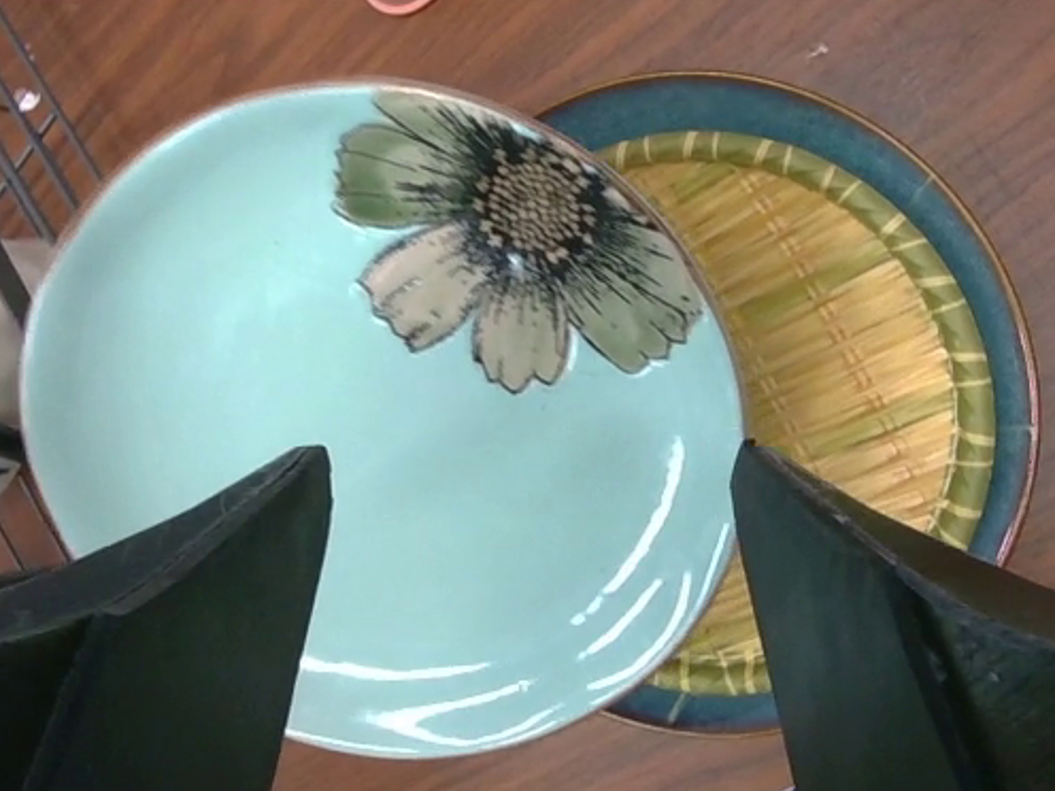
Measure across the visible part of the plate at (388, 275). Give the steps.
Physical span ≈ 18.2 cm
Opposite edges: (118, 177), (678, 644)
Span in pixels = √((678 - 118)² + (644 - 177)²) = 729 px
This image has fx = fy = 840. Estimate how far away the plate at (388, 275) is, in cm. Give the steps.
Distance = focal length × physical span / span in pixels = 840 × 18.2 / 729 = 21.0 cm
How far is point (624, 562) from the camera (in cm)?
21.8
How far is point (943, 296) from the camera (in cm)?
23.2
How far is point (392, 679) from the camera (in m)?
0.23
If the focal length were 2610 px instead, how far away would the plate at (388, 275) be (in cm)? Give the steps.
Distance = focal length × physical span / span in pixels = 2610 × 18.2 / 729 = 65.2 cm
